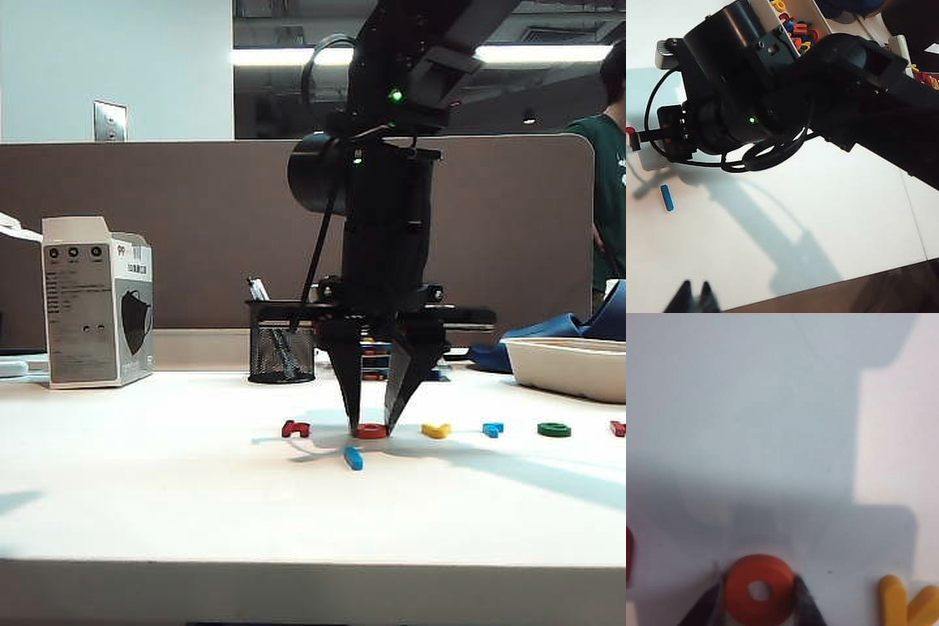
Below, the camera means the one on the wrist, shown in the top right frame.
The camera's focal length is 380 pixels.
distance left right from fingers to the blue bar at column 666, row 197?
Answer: 7.2 cm left
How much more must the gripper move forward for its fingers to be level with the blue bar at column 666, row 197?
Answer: 29.8 cm
